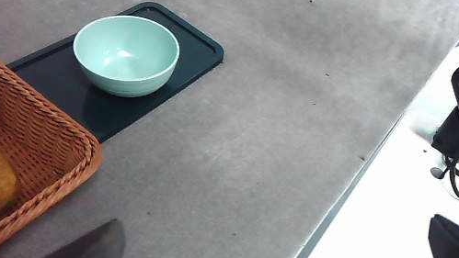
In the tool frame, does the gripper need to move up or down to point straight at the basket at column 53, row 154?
Down
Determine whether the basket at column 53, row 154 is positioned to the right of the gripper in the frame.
No
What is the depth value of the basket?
430 mm
